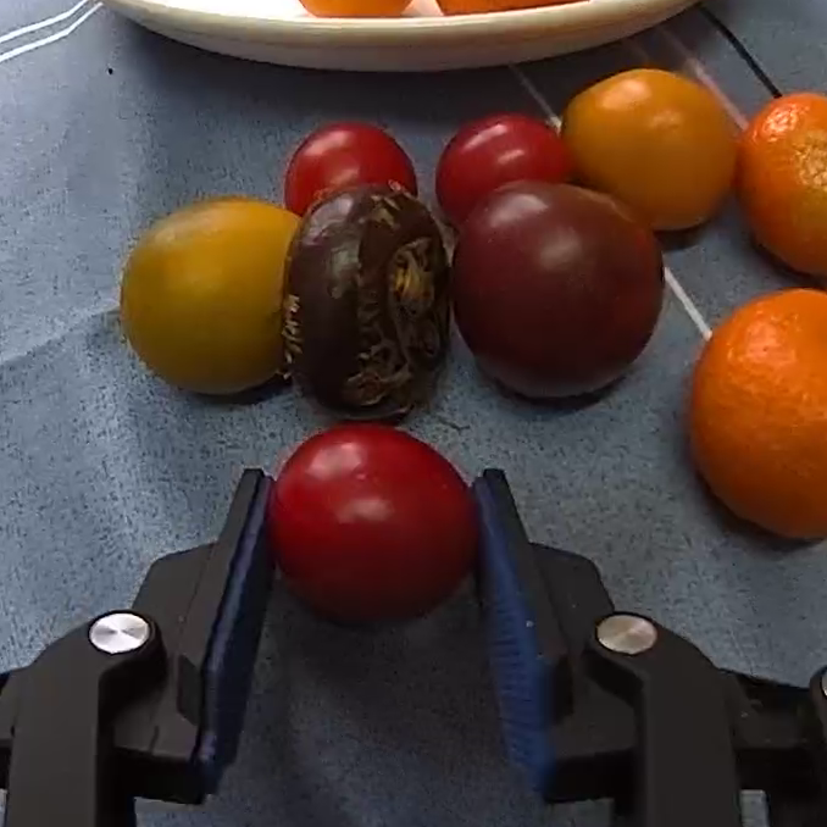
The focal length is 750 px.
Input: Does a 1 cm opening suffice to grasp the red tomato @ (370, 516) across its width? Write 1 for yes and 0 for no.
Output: 0
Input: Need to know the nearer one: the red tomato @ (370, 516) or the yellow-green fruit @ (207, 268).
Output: The red tomato
